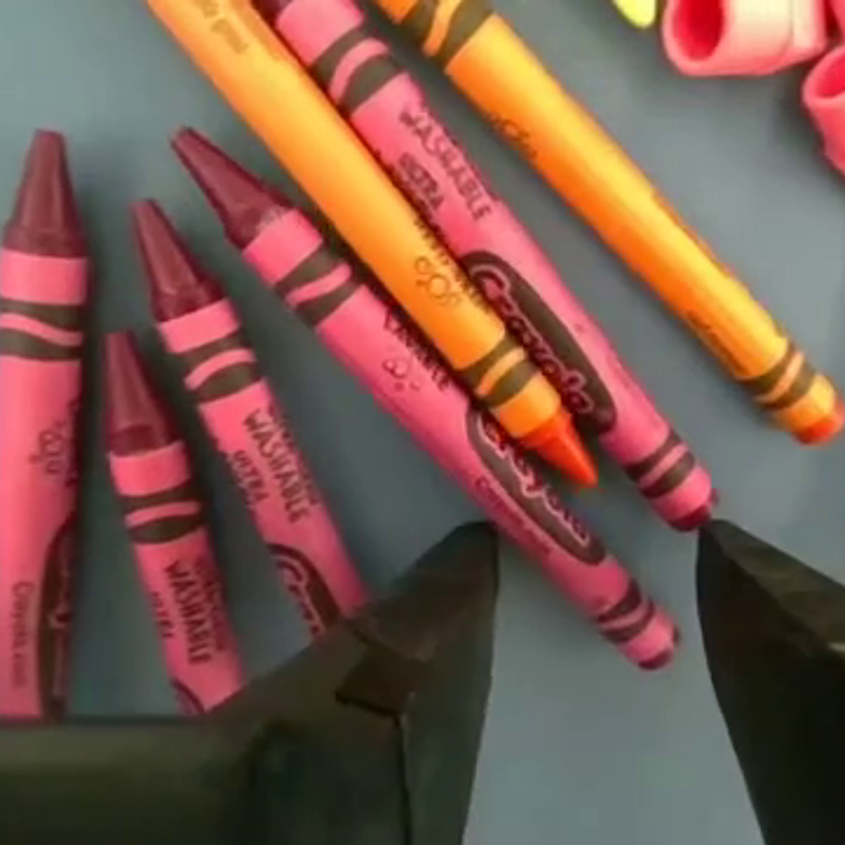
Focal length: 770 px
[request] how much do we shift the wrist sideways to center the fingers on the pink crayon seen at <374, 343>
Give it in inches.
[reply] 1in left
